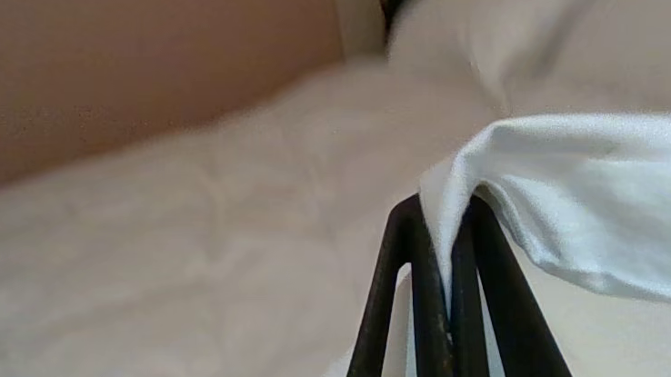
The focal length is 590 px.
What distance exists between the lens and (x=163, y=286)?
39.24 inches

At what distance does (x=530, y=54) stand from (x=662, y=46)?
35.7 cm

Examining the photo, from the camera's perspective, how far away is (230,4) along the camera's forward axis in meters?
2.43

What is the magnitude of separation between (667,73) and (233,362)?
0.72 metres

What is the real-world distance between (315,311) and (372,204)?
240mm

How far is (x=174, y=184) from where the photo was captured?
143.1 cm

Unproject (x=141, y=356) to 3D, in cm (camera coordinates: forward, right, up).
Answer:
(82.2, -26.6, -23.3)

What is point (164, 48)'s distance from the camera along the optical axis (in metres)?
2.34

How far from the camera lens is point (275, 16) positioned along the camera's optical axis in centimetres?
250.3

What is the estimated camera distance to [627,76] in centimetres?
89.6

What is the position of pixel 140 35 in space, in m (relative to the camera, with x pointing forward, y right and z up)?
(2.303, -0.714, 0.560)

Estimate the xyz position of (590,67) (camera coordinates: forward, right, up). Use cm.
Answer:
(100.0, 44.1, 20.8)

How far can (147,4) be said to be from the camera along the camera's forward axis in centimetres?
230.7

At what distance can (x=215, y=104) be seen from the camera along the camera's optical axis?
2.49 metres

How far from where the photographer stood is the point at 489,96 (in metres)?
1.22
